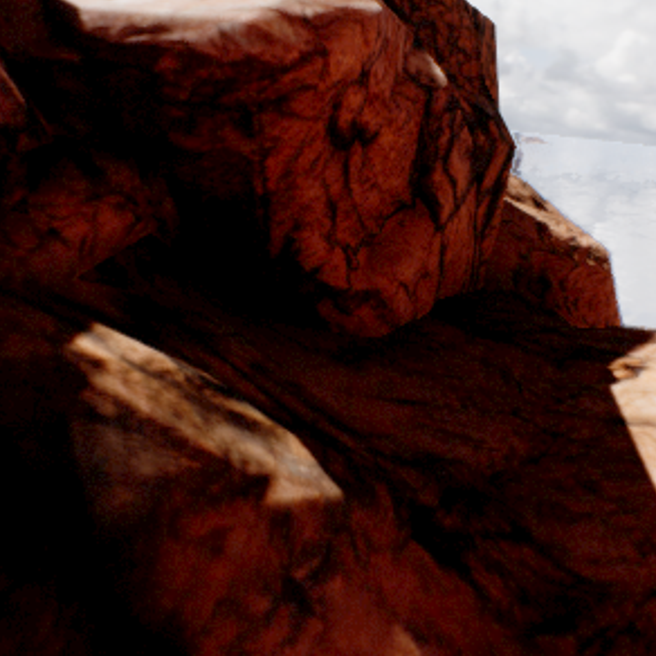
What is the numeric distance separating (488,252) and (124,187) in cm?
1186

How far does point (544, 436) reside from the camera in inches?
426

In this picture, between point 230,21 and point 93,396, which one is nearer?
point 93,396

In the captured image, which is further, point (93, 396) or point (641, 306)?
point (641, 306)

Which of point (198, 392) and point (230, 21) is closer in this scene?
point (198, 392)

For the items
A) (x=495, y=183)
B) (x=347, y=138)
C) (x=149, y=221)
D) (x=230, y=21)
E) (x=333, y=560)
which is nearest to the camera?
(x=333, y=560)

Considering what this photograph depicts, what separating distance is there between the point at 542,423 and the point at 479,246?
7859 millimetres

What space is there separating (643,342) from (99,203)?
10373 mm

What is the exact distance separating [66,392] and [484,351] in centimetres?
813

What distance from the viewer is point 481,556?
861cm

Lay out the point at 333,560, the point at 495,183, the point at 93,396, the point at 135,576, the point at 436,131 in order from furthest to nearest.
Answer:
1. the point at 495,183
2. the point at 436,131
3. the point at 333,560
4. the point at 93,396
5. the point at 135,576

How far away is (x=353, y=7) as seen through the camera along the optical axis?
1057cm

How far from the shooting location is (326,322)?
11985 mm

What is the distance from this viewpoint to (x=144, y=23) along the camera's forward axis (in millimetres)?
9721

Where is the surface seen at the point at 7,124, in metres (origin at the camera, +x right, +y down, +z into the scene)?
(-3.70, -2.41, 8.41)

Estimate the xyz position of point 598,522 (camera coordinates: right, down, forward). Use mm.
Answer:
(3550, 2475, 9466)

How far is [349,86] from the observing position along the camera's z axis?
10.7 m

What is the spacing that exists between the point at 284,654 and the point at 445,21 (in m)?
14.0

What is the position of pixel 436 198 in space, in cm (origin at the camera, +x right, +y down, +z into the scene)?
(222, -265, 1413)

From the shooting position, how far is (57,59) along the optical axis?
9.70 m

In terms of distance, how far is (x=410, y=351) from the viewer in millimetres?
12284

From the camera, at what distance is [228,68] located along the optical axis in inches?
368

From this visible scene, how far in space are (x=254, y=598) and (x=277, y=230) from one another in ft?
18.9
